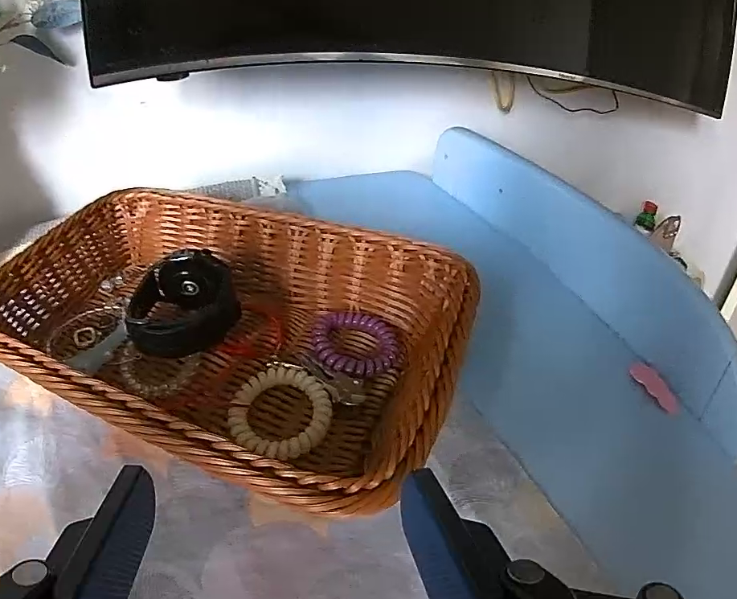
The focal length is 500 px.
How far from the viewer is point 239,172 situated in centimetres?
51.0

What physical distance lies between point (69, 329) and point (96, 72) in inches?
7.59

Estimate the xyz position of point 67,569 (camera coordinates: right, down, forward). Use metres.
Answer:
(-0.049, 0.045, 0.062)

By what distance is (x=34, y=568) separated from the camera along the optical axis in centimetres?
5.9

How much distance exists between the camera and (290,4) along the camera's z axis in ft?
1.104

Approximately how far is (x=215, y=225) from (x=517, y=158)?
29.6cm

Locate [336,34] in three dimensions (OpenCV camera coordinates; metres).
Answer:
(-0.018, -0.220, 0.368)

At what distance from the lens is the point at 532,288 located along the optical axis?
423 mm

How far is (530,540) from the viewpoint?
0.228 meters

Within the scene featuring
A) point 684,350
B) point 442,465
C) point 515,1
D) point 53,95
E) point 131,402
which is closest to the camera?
point 131,402

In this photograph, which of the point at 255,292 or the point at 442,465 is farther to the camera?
the point at 255,292

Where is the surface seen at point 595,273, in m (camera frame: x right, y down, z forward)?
(0.199, -0.026, 0.398)

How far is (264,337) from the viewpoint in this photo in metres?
0.295

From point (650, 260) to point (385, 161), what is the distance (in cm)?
34.0

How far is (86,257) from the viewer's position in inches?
12.86

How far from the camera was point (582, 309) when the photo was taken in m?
0.406

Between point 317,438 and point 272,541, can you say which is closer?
point 272,541

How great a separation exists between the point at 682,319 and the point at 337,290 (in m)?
0.265

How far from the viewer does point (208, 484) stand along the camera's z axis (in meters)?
0.233

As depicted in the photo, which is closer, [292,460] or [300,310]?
[292,460]

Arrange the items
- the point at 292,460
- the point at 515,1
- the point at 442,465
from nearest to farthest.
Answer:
the point at 292,460, the point at 442,465, the point at 515,1

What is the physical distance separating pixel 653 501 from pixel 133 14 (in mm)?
479

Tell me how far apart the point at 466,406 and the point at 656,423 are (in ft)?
0.497
